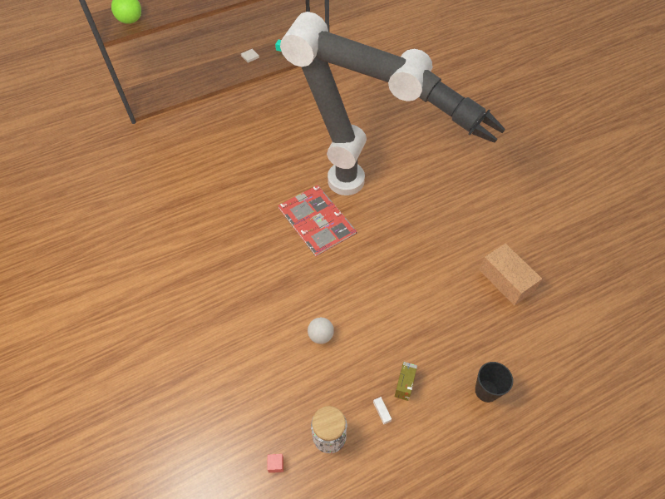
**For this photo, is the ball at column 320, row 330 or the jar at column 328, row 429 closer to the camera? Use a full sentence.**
Checking the ball at column 320, row 330 against the jar at column 328, row 429, the one with less depth is the jar.

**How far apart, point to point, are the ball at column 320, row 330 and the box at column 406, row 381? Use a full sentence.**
The vector from the ball at column 320, row 330 to the box at column 406, row 381 has a length of 24 cm.

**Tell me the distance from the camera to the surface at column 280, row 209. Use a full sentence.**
Looking through the camera, the surface at column 280, row 209 is about 163 cm away.

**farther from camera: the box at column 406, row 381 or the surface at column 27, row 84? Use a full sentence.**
Checking the box at column 406, row 381 against the surface at column 27, row 84, the farther from the camera turns out to be the surface at column 27, row 84.

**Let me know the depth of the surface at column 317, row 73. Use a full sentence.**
The surface at column 317, row 73 appears at a camera distance of 135 cm.

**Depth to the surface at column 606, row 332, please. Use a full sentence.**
From the viewpoint of this photo, the surface at column 606, row 332 is 141 cm away.

